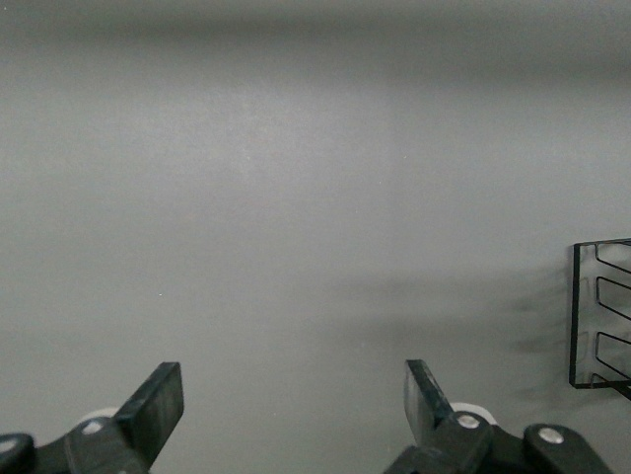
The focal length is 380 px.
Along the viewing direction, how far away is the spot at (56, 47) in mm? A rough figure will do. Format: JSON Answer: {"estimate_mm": 552}
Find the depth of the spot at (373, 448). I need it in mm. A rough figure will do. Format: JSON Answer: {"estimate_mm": 622}
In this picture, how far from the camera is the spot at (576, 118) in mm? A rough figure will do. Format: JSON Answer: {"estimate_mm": 542}
